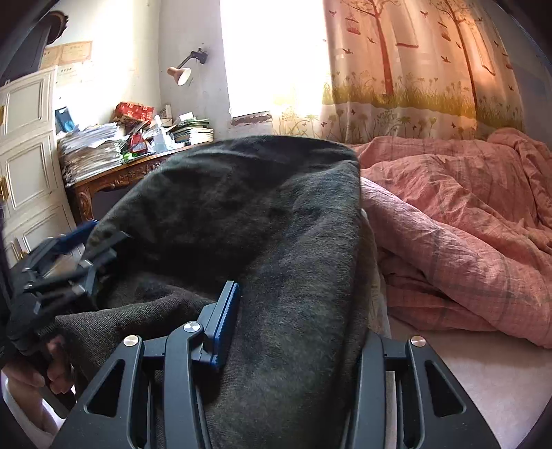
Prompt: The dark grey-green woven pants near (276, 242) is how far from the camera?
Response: 13.1cm

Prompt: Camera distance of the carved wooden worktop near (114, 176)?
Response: 69.8cm

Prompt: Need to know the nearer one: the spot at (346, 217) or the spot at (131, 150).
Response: the spot at (346, 217)

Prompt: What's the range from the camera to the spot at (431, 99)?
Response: 61.3cm

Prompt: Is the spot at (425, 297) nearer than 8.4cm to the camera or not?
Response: no

